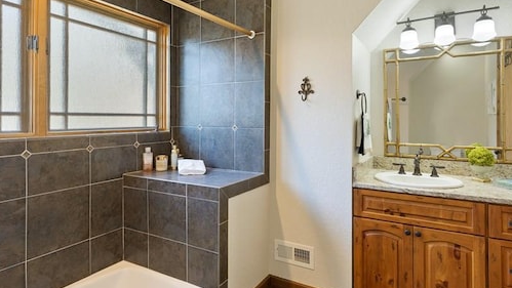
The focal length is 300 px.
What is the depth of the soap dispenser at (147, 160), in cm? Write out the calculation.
Edge pixels: (147, 146), (147, 171)
Actual span ≈ 18.7 cm
Span in the image = 171 - 146 = 25 px
Distance = focal length · actual span / span in the image = 300 · 18.7 / 25 = 224.4 cm
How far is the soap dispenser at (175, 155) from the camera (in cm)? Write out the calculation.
Edge pixels: (175, 143), (172, 170)
Actual span ≈ 21.2 cm
Span in the image = √((175 - 172)² + (170 - 143)²) = 27 px
Distance = focal length · actual span / span in the image = 300 · 21.2 / 27 = 235.6 cm
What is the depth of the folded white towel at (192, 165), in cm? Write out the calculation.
Edge pixels: (177, 166), (206, 167)
Actual span ≈ 20.4 cm
Span in the image = √((206 - 177)² + (167 - 166)²) = 29 px
Distance = focal length · actual span / span in the image = 300 · 20.4 / 29 = 211.0 cm
